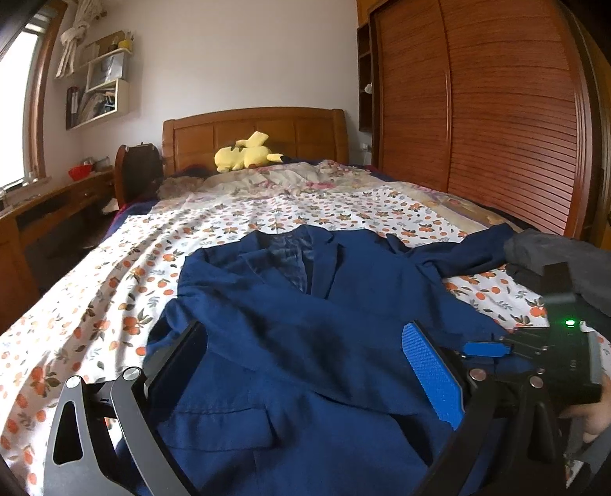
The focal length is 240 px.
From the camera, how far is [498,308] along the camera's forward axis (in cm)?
31.6

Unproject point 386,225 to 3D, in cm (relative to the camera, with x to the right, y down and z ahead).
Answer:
(23.9, -6.7, 67.9)

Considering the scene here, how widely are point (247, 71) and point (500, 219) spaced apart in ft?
6.355

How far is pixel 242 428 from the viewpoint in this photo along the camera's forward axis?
16.7 cm

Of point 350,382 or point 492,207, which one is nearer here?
point 350,382

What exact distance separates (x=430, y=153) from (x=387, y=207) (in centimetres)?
57.2

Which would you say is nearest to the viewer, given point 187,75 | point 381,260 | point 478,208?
point 381,260

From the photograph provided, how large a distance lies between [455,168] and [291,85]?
143.9 centimetres

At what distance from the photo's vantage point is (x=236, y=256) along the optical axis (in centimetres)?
49.4

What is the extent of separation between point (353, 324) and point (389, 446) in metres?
0.181

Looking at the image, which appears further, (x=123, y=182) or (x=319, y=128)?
(x=319, y=128)

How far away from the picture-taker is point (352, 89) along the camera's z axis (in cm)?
176.3

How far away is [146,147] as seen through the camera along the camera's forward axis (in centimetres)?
111.5

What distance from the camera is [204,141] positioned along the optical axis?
5.134 feet

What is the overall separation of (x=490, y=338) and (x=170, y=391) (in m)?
0.322

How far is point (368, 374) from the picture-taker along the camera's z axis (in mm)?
212

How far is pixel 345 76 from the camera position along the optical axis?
5.564ft

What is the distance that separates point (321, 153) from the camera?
5.937ft

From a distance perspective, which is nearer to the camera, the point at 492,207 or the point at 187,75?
the point at 492,207

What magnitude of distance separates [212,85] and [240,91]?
241 mm

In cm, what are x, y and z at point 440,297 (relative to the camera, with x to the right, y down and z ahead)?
(21.7, 7.9, 33.9)

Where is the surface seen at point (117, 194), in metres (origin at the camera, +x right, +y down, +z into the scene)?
(-0.928, -0.273, 0.902)

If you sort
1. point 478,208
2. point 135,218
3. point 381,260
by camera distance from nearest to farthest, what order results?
point 381,260 → point 478,208 → point 135,218
